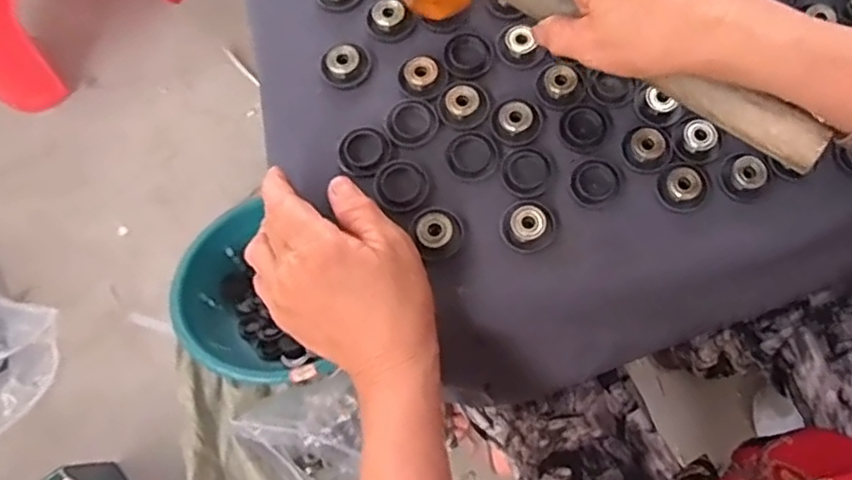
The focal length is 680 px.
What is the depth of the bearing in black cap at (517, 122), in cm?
43.3
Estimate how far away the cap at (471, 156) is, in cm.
42.6
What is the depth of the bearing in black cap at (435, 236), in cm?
40.0
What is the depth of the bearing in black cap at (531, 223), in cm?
41.9
